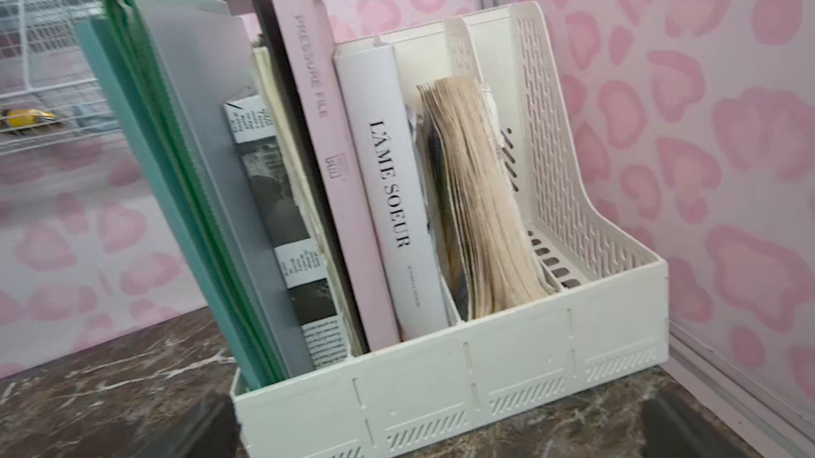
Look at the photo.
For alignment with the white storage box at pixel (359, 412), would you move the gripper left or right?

Left

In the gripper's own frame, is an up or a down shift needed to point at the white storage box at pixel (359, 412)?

Down

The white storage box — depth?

11.7 in

